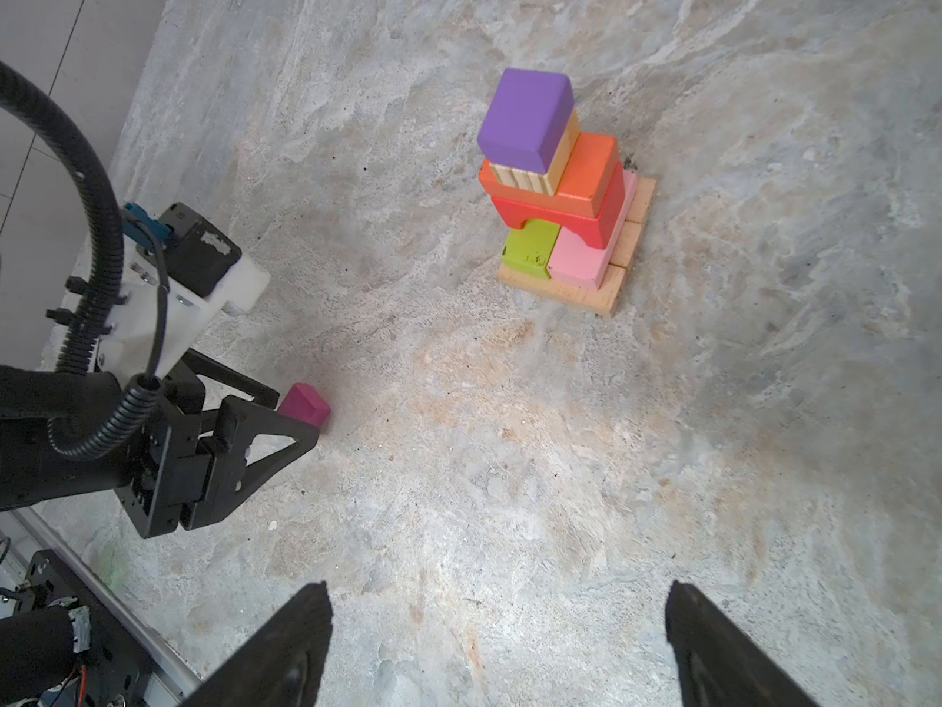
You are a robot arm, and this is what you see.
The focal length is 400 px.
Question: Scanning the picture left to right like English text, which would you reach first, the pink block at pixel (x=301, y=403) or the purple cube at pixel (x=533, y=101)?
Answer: the pink block

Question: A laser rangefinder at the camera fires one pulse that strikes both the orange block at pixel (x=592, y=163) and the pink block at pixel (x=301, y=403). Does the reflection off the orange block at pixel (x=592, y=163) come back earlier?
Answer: yes

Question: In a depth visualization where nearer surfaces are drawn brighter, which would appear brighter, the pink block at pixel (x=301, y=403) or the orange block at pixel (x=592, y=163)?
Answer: the orange block

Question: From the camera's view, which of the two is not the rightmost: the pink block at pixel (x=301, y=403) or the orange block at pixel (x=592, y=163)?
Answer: the pink block

